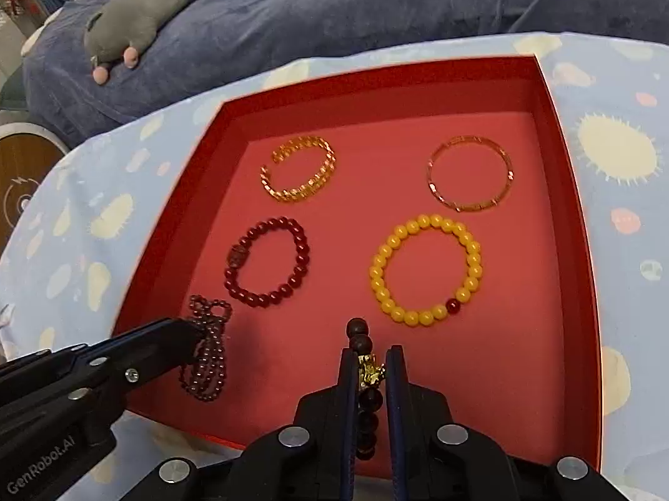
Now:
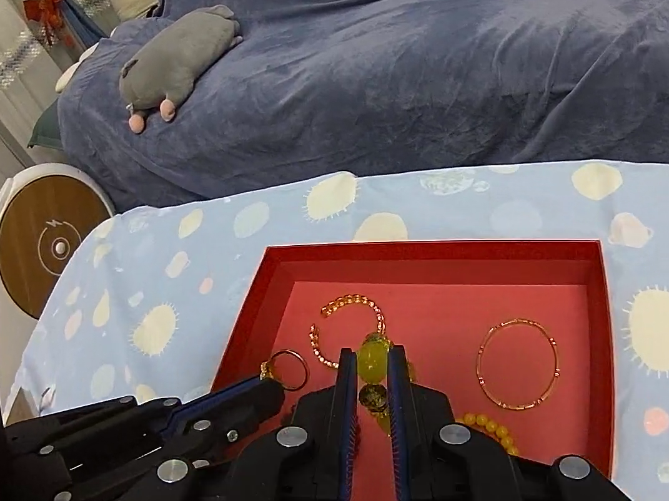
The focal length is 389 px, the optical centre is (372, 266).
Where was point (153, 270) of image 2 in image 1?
[114, 172]
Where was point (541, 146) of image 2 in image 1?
hidden
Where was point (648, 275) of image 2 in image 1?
[594, 106]
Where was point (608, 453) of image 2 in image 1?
[575, 206]
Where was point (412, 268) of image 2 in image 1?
[360, 103]
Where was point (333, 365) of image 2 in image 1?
[284, 196]
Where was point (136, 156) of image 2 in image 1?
[100, 107]
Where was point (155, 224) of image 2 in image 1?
[117, 138]
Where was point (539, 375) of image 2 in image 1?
[493, 181]
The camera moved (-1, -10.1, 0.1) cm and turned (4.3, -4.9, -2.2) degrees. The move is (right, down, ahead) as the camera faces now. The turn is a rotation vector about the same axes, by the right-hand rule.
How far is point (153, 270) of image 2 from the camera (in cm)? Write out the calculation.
Same point in image 1: (114, 172)
Lens distortion: too large to triangulate
Depth by eye ≈ 41.7 cm
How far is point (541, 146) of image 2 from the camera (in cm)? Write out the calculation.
Same point in image 1: hidden, so can't triangulate
Depth by eye ≈ 69.9 cm
